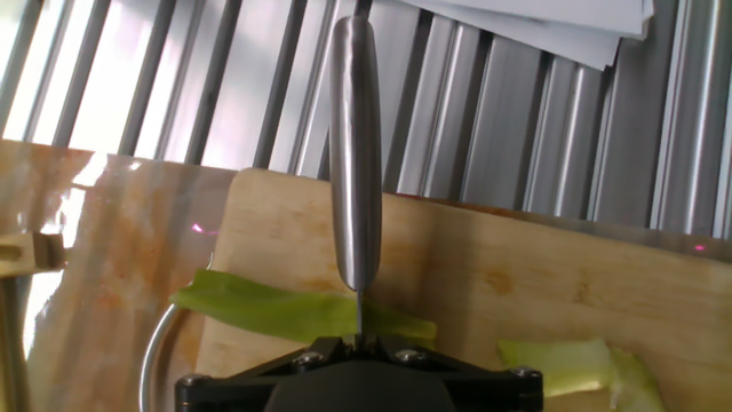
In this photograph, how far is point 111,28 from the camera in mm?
323

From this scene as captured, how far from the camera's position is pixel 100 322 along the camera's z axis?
298 mm

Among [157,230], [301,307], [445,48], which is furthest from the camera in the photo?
[445,48]

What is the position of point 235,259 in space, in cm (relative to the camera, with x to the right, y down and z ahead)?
(-7.4, 3.2, 28.6)

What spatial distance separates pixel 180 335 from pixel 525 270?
0.199 m

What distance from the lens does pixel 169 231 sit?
1.003 feet

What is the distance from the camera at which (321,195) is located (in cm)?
29.2

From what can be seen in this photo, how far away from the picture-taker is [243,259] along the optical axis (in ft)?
0.939

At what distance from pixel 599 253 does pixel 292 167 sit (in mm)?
185

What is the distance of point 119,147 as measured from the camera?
31.3 centimetres

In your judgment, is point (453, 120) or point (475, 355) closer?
point (475, 355)

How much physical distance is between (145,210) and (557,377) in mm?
249

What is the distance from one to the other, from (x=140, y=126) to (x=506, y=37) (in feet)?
0.764

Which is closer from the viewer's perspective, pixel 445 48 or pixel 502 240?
pixel 502 240

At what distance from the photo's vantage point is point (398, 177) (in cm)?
31.5

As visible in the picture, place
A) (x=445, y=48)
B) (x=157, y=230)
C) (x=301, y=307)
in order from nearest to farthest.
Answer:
(x=301, y=307) < (x=157, y=230) < (x=445, y=48)

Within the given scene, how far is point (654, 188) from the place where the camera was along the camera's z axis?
31.8cm

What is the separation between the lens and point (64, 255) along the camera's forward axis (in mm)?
303

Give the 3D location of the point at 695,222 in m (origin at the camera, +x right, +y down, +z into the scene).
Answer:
(0.199, 0.013, 0.316)

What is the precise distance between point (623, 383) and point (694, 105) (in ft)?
0.591

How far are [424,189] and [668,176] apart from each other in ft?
0.494

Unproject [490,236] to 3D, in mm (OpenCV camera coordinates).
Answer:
(68, 20, 292)

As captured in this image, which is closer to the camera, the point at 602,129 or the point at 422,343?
the point at 422,343
